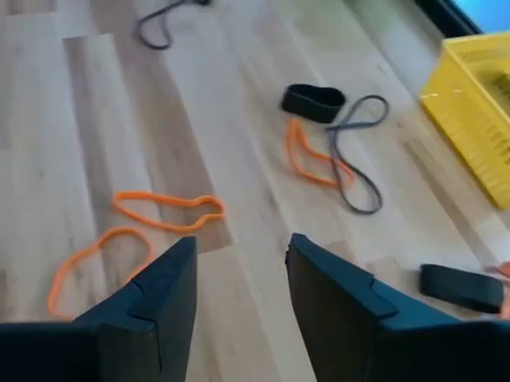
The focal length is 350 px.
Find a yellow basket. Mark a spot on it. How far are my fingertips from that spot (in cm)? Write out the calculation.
Where the fingertips would meet: at (247, 250), depth ≈ 10.9 cm
Yellow basket: at (468, 100), depth ≈ 28.2 cm
Forward = object depth - fingertip depth = 28.2 - 10.9 = 17.3 cm
Right of the fingertips ≈ 19.8 cm
Down from the fingertips ≈ -9.3 cm
Straight-line distance = √(forward² + right² + down²) = √(17.3² + 19.8² + (-9.3)²) = 27.9 cm
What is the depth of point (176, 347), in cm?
7.2
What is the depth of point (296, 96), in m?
0.29
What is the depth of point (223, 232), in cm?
24.6
